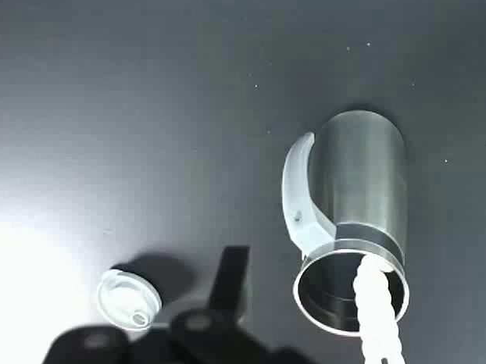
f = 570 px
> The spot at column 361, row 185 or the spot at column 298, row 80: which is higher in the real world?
The spot at column 361, row 185
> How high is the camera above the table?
55 cm
